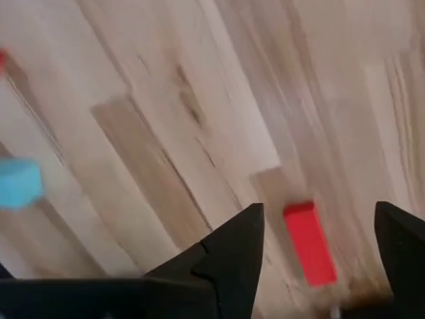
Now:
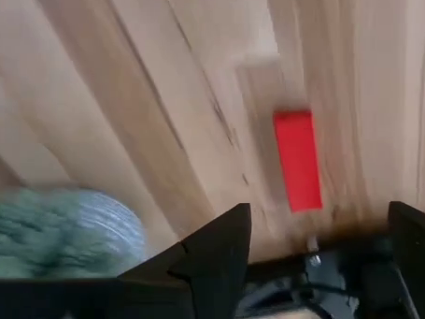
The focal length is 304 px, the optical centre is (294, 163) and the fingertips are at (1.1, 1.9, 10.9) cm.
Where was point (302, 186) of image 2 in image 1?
[316, 262]
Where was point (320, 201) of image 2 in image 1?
[335, 274]
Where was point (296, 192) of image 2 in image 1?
[312, 268]
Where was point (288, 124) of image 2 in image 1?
[295, 215]
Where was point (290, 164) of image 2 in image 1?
[302, 246]
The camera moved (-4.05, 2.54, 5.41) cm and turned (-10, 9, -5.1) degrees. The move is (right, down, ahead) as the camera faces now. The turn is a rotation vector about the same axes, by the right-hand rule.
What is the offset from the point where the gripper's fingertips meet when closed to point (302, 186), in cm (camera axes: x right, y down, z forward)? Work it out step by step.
In image 1: (316, 262)
Lens distortion: small
Without the rotation = (316, 262) rotated by (10, -9, 5.1) degrees = (262, 206)
Disparity in x = 262 - 302 = -40 px
Pixels from centre = 262 - 294 = -32 px
Depth = (focal length × move right - pixels from centre × move ahead) / disparity = (304 × (-4.05) - (-32) × 5.41) / (-40) = (-1231.2 - (-173.12)) / (-40) = -1058.08 / (-40) = 26.5 cm
Right of the camera = (x - centre x) × depth / focal length = (302 - 294) × 26.5 / 304 = 0.7 cm
Down from the camera = (y - centre y) × depth / focal length = (186 - 163) × 26.5 / 304 = 2.0 cm
From the fingertips = (right, down, depth) - fingertips = (0.7, 2.0, 26.5) - (1.1, 1.9, 10.9) = (-0.4, 0.1, 15.6) cm
Would closing now pinch that exact spot? no
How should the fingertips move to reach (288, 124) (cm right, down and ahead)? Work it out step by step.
In image 1: (295, 215)
Lens distortion: small
Without the rotation = (295, 215) rotated by (10, -9, 5.1) degrees = (245, 159)
Disparity in x = 245 - 288 = -43 px
Pixels from centre = 245 - 294 = -49 px
Depth = (focal length × move right - pixels from centre × move ahead) / disparity = (304 × (-4.05) - (-49) × 5.41) / (-43) = (-1231.2 - (-265.09)) / (-43) = -966.11 / (-43) = 22.5 cm
Right of the camera = (x - centre x) × depth / focal length = (288 - 294) × 22.5 / 304 = -0.4 cm
Down from the camera = (y - centre y) × depth / focal length = (124 - 163) × 22.5 / 304 = -2.9 cm
From the fingertips = (right, down, depth) - fingertips = (-0.4, -2.9, 22.5) - (1.1, 1.9, 10.9) = (-1.5, -4.8, 11.6) cm
Would closing now pinch that exact spot? no
